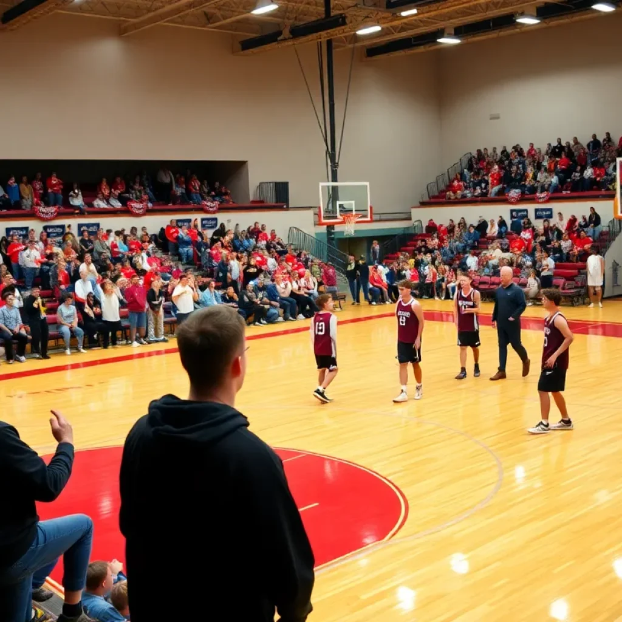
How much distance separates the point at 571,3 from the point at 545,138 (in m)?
5.66

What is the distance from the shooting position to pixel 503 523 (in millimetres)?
6898

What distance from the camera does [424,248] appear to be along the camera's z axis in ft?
95.9

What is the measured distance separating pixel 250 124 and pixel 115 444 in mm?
20986

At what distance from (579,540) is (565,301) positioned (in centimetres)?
1868

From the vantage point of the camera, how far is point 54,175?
79.1 ft

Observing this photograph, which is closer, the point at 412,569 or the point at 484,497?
the point at 412,569

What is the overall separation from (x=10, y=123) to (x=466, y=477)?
65.7 ft

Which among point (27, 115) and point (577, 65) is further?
point (577, 65)

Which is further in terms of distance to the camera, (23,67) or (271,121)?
(271,121)

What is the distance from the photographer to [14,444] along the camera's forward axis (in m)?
3.38

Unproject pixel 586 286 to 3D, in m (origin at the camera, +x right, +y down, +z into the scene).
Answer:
(8.27, -0.74, 24.05)

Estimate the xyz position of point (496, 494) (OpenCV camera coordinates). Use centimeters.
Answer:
(177, 176, 766)

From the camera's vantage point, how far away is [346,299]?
27.4 meters

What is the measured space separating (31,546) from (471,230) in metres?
27.0

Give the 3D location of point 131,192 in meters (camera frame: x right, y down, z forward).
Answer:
(-5.81, -3.84, 25.92)

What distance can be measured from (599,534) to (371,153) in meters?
27.4

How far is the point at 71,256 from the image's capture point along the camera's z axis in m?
20.0

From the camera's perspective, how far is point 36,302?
655 inches

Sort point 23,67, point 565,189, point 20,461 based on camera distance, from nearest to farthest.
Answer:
point 20,461 < point 23,67 < point 565,189

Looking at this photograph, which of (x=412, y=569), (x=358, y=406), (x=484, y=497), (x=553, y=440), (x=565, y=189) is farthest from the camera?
(x=565, y=189)

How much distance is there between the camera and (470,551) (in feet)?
20.7

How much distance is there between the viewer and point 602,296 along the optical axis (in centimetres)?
2541
